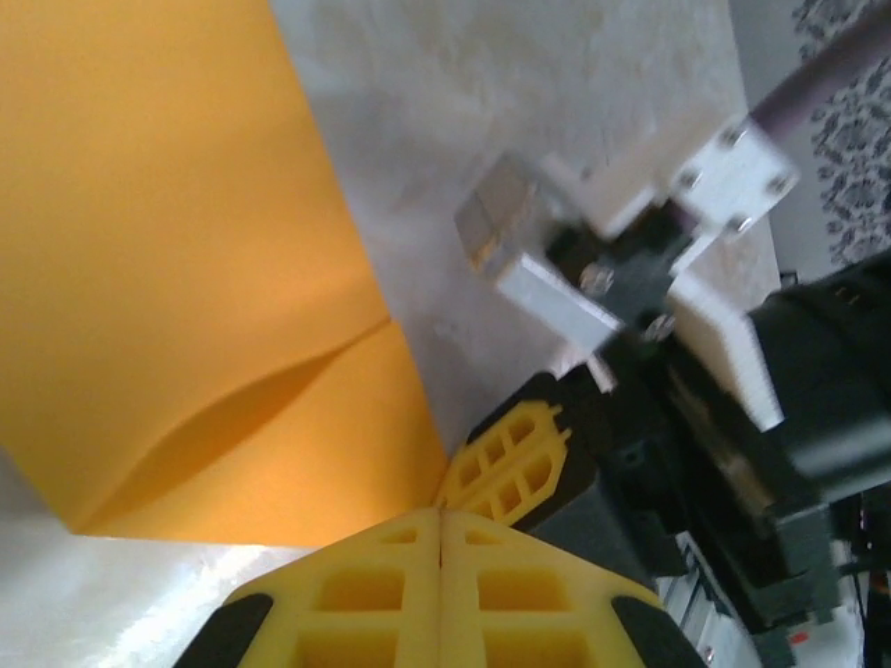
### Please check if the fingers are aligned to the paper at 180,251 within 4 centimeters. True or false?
False

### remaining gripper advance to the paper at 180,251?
5.6 centimeters

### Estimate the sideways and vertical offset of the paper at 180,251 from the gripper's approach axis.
6.2 centimeters to the left, then 3.4 centimeters up

